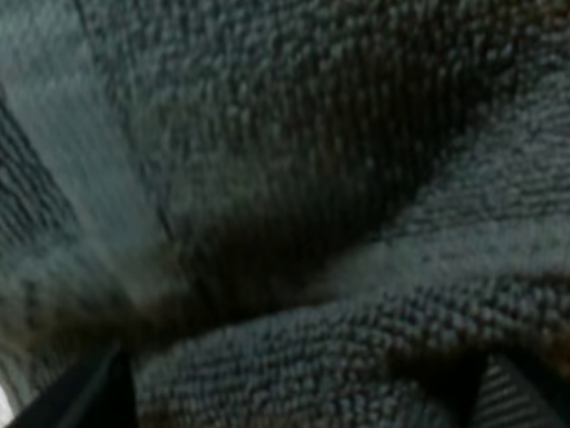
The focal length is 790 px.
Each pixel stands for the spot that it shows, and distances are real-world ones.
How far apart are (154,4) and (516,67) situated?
0.170 ft

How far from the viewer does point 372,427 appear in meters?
0.12

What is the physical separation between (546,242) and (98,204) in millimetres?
69

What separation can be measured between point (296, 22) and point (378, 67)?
13 millimetres

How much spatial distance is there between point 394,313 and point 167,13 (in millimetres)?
54

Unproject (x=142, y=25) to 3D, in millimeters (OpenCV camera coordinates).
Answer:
(-20, -27, 112)

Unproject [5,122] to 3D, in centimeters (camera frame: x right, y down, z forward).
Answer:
(-4.4, -1.5, 12.4)

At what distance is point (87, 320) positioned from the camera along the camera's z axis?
0.14m

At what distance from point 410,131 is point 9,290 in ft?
0.25

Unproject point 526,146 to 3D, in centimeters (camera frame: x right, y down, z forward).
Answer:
(3.5, -1.0, 11.5)

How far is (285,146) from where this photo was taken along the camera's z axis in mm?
115

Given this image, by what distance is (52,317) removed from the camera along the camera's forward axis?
138mm

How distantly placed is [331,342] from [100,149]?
4.6 centimetres

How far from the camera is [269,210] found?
120mm

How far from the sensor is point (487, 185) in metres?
0.12

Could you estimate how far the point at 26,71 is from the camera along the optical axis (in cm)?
11.9

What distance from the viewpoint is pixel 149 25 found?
0.11 metres

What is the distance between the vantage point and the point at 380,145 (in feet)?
0.38
